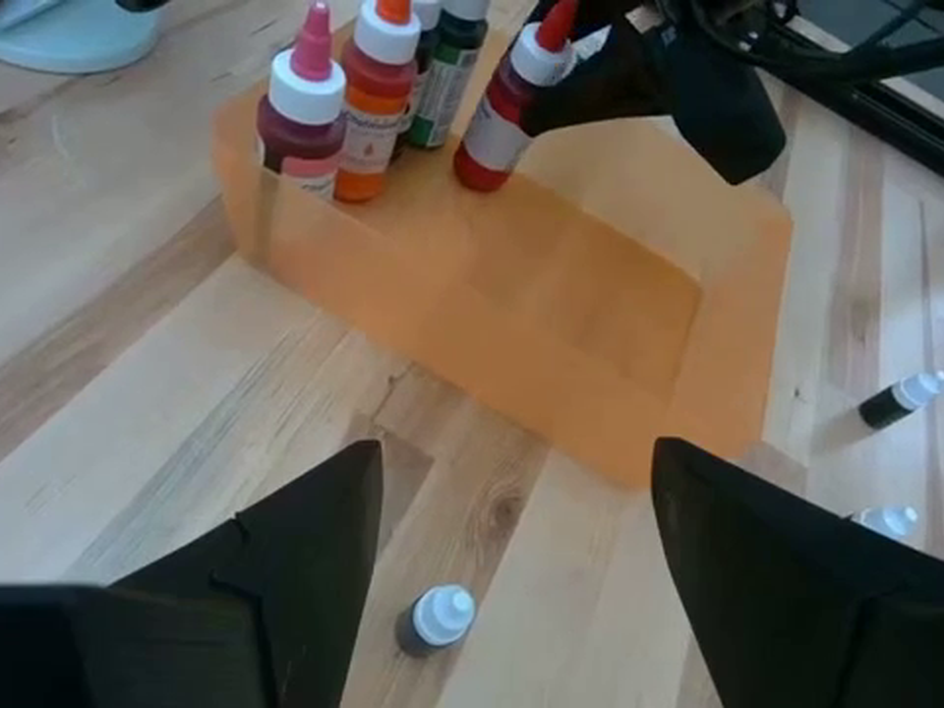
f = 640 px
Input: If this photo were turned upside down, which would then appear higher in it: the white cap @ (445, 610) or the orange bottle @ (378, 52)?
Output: the white cap
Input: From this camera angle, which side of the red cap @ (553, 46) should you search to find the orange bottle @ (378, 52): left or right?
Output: left
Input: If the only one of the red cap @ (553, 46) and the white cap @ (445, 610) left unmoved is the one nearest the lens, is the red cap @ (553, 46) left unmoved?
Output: no
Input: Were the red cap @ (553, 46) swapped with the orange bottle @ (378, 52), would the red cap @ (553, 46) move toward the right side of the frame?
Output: no
